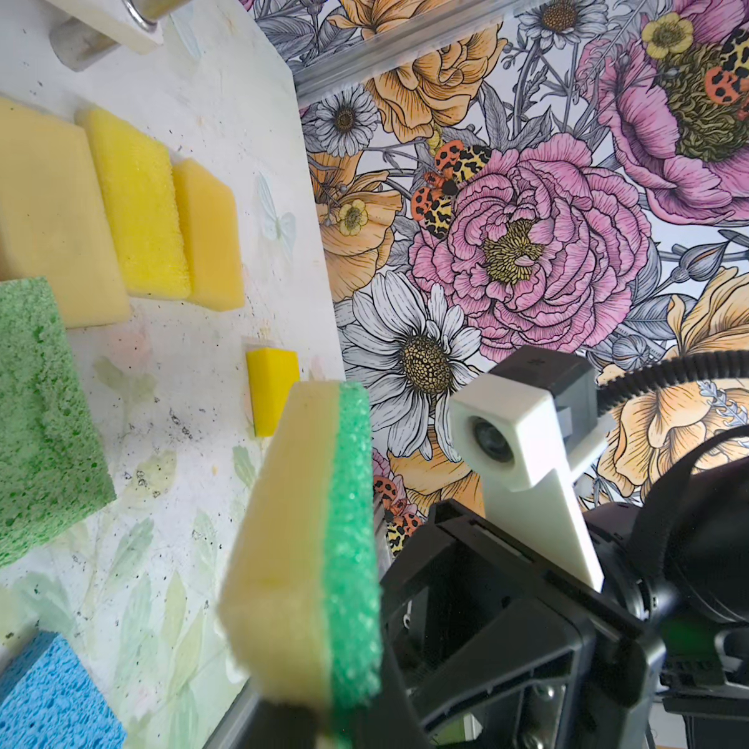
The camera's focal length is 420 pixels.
Query: If the right side of the image is trimmed away right up to the gripper, is the light blue sponge near (43, 706) removed?
a) yes
b) no
Result: b
Query: For a person standing where the camera is and facing the same way, which hand, right or left, is farther from the light blue sponge near (43, 706)?
a) left
b) right
Result: b
Query: Suppose the image is cut in two down the middle and only the right piece is saved. Is the pale yellow sponge near (22, 154) in the saved piece?
a) no
b) yes
Result: a
